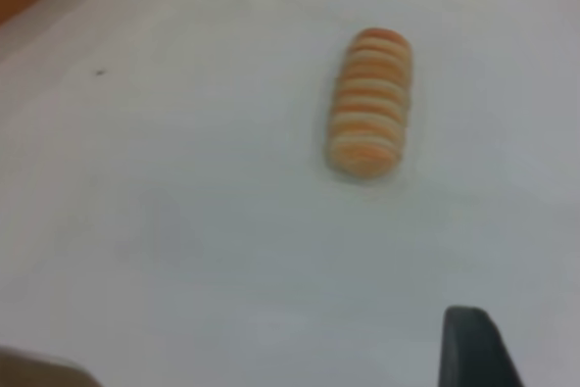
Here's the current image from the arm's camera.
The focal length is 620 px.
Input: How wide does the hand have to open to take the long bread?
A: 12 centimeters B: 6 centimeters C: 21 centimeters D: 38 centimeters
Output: B
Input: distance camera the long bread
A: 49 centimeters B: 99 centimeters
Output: A
